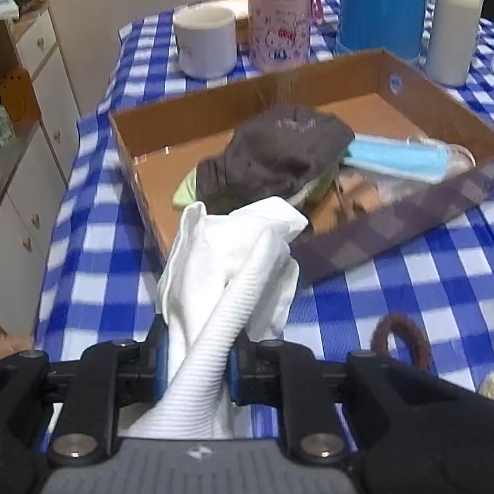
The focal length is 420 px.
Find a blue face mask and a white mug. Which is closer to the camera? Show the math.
Blue face mask: at (398, 157), depth ≈ 37.6 cm
White mug: at (205, 38), depth ≈ 49.2 cm
Compare the depths: 37.6 < 49.2
Answer: blue face mask
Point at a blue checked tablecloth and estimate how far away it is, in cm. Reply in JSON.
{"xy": [465, 270], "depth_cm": 30.5}
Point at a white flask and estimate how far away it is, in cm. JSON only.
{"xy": [454, 21], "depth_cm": 43.5}
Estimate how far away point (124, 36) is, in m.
0.727
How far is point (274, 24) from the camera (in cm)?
49.1
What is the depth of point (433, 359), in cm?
26.0
